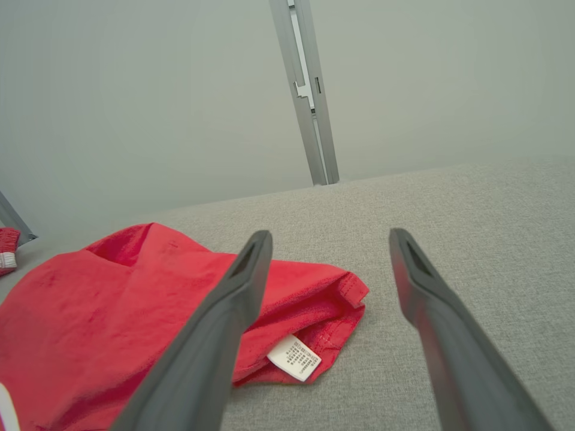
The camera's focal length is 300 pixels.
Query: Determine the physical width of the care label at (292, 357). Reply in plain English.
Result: Side to side, the width of the care label at (292, 357) is about 3 cm.
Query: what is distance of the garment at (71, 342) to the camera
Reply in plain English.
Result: The picture puts the garment at (71, 342) at a depth of 24 cm.
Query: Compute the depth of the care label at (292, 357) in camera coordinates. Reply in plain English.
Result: From the viewpoint of this photo, the care label at (292, 357) is 21 cm away.
